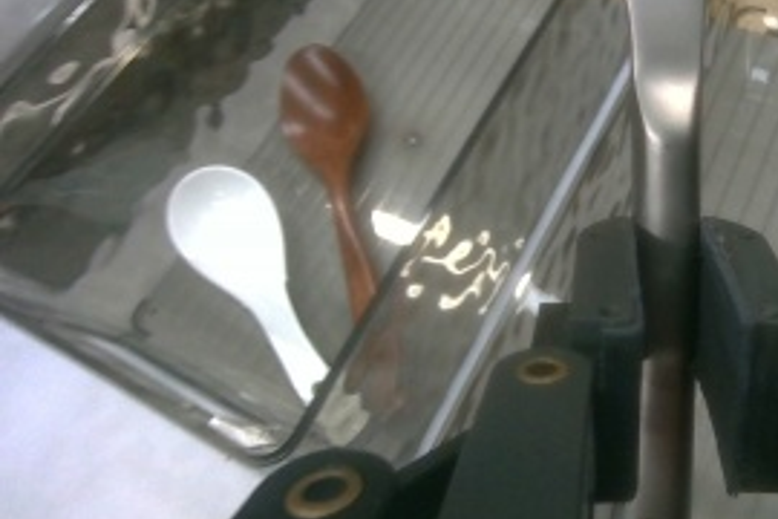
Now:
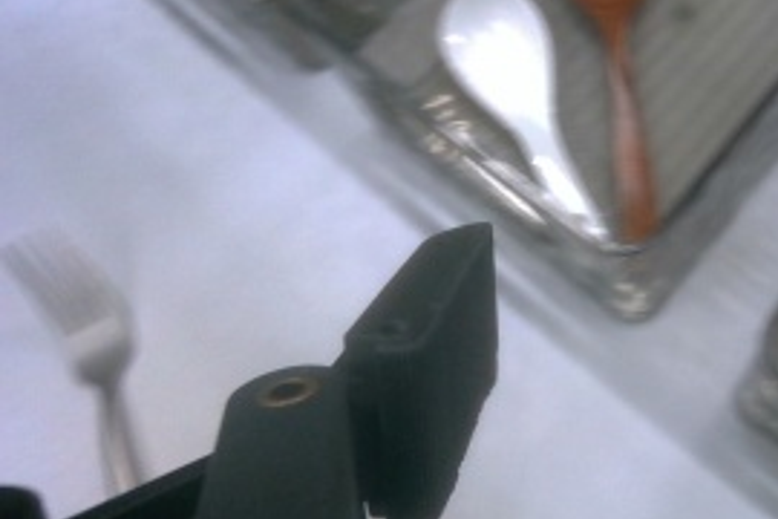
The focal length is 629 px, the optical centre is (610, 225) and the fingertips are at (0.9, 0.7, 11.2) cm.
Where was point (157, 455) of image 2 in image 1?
out of view
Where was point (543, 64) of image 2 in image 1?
[278, 235]
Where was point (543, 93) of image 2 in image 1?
[281, 264]
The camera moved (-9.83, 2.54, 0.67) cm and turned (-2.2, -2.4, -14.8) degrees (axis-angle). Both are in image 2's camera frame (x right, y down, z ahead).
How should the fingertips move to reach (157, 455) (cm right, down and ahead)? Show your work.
Same point in image 1: out of view, so can't triangulate
Depth by eye ≈ 22.4 cm
Right of the camera ≈ -16.3 cm
Down from the camera ≈ 8.3 cm
Offset = (right, down, depth) - fingertips = (-16.3, 8.3, 22.4) - (0.9, 0.7, 11.2) = (-17.2, 7.6, 11.2) cm
Is that point where the fingertips would close? no
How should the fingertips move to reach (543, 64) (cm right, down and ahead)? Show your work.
Same point in image 1: (278, 235)
Lens distortion: small
With the camera's turn undone = (278, 235) rotated by (2.2, 2.4, 14.8) degrees = (321, 131)
Disparity in x = 321 - 543 = -222 px
Pixels from centre = 321 - 610 = -289 px
Depth = (focal length * move right - pixels from centre * move ahead) / disparity = (629 * (-9.83) - (-289) * 0.67) / (-222) = (-6183.07 - (-193.63)) / (-222) = -5989.44 / (-222) = 27.0 cm
Right of the camera = (x - centre x) * depth / focal length = (543 - 610) * 27.0 / 629 = -2.9 cm
Down from the camera = (y - centre y) * depth / focal length = (64 - 225) * 27.0 / 629 = -6.9 cm
Offset = (right, down, depth) - fingertips = (-2.9, -6.9, 27.0) - (0.9, 0.7, 11.2) = (-3.8, -7.6, 15.8) cm
Is that point where the fingertips would close? no
